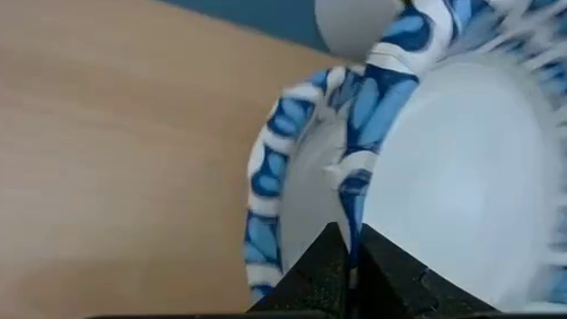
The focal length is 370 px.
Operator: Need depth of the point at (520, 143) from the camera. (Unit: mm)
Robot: The camera is 154 millimeters from the point at (520, 143).
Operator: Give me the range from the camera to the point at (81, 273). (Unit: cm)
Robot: Its depth is about 15.6 centimeters.
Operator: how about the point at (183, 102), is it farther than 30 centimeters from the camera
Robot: No
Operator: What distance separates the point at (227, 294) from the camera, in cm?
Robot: The depth is 17.7 centimeters.
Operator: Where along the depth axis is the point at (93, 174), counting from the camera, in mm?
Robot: I'd estimate 166 millimeters.
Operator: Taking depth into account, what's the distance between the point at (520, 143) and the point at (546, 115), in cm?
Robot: Estimated: 1.8 centimeters.
